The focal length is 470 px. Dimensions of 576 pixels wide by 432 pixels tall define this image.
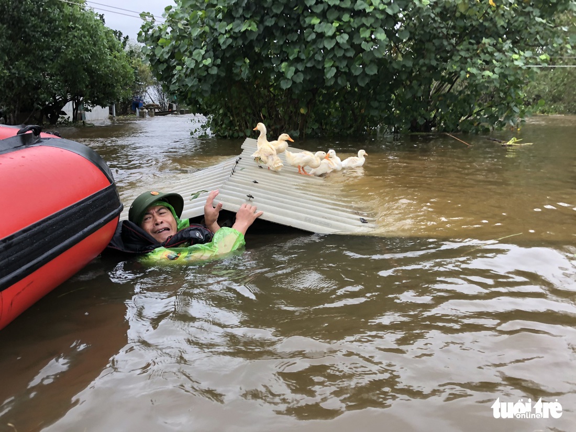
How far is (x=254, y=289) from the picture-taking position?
3.23 metres

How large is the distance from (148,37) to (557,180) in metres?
10.6

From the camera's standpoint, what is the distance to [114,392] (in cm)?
214

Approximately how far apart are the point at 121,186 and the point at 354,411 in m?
6.18

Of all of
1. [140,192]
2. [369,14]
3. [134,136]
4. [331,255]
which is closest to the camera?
[331,255]

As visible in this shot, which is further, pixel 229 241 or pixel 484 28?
pixel 484 28

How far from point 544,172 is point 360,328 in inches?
229

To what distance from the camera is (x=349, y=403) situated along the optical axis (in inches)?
78.7

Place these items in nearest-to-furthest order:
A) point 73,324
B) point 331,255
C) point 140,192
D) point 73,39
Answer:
point 73,324 → point 331,255 → point 140,192 → point 73,39

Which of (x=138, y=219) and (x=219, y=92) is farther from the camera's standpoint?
(x=219, y=92)

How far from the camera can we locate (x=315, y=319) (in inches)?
107

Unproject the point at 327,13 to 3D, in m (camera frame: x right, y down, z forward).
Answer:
(0.82, -4.20, 9.85)

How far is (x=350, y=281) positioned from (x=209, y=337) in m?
1.12

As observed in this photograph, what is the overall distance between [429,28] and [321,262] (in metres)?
9.08

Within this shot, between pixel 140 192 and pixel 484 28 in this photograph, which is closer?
pixel 140 192

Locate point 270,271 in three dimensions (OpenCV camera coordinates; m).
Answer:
(-0.13, 0.42, 3.58)

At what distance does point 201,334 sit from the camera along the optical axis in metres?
2.62

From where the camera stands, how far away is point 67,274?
10.6 feet

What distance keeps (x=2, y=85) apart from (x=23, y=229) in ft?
60.3

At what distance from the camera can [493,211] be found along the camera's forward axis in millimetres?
4891

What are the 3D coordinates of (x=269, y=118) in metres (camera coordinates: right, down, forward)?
(-0.51, -2.75, 13.39)

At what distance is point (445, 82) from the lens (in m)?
12.4

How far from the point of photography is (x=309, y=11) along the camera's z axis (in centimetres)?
1021
